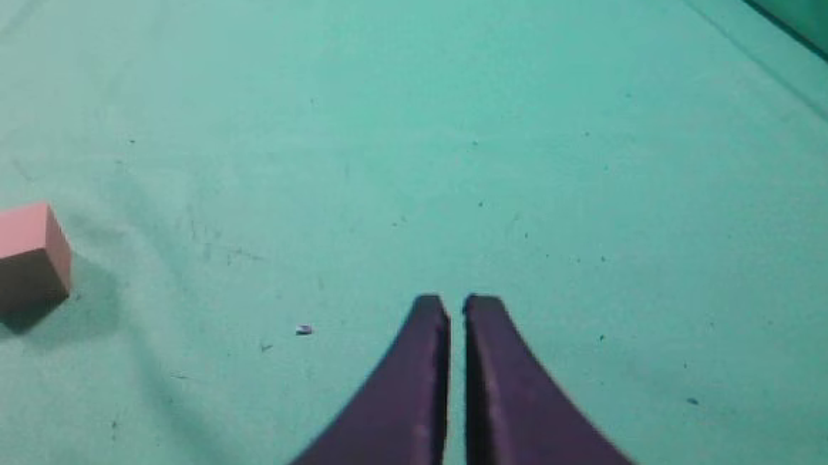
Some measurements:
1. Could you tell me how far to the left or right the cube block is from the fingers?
Left 16.8 cm.
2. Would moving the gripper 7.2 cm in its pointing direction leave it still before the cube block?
Yes.
